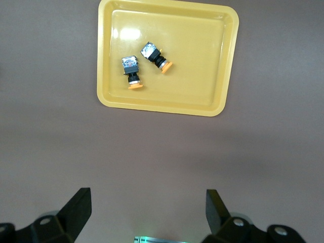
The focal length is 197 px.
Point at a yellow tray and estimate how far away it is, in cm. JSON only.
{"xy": [197, 93], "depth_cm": 53.0}
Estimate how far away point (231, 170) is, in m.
0.58
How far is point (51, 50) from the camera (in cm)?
50.7
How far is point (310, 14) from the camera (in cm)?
47.9
